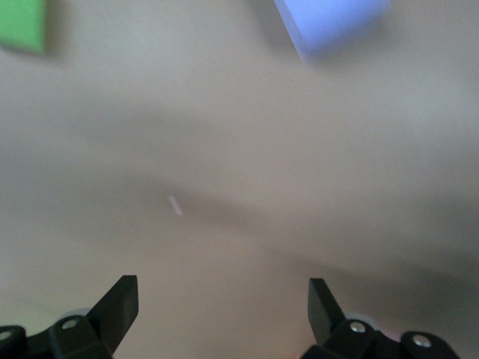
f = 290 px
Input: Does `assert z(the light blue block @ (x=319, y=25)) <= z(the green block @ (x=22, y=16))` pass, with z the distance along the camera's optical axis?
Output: yes
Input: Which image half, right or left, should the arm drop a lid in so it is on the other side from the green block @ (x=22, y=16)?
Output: right
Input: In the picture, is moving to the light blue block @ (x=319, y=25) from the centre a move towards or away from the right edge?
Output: towards
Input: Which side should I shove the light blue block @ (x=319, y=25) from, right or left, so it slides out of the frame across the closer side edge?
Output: left
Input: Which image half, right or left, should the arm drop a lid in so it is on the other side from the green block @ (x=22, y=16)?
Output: right
